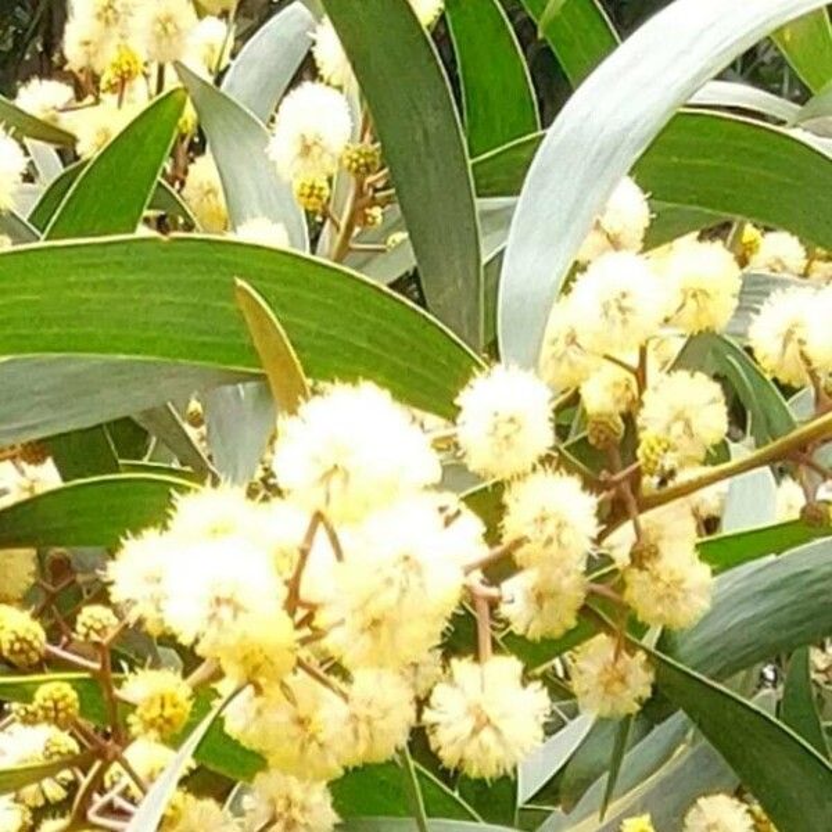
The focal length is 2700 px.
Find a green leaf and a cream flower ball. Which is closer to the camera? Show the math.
Green leaf: at (244, 160), depth ≈ 30.1 cm
Cream flower ball: at (352, 452), depth ≈ 21.0 cm
Comparison: 21.0 < 30.1
Closer to the camera: cream flower ball
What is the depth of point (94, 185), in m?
0.273
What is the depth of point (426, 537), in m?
0.209
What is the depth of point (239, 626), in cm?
20.8
